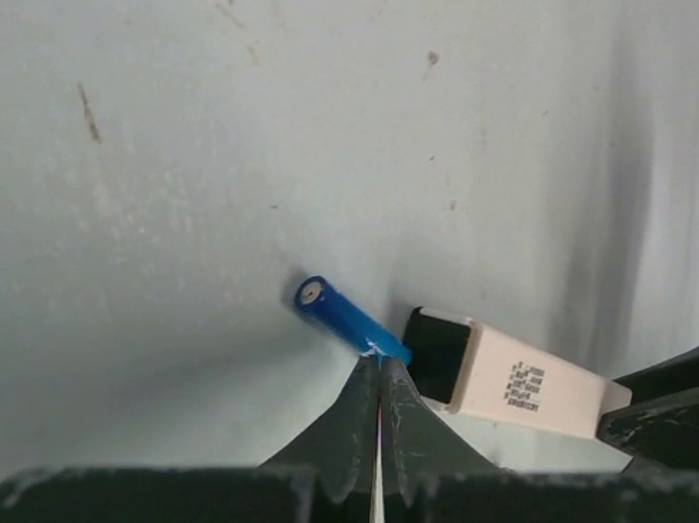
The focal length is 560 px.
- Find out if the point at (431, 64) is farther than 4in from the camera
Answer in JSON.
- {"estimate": true}
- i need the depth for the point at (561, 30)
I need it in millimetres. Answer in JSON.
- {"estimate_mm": 228}
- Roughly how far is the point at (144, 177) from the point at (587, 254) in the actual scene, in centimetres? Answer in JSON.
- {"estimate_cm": 21.9}
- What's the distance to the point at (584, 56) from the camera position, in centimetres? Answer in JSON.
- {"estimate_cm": 24.4}
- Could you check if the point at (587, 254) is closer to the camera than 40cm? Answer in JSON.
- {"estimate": true}
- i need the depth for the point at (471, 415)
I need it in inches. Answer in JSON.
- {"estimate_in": 6.7}
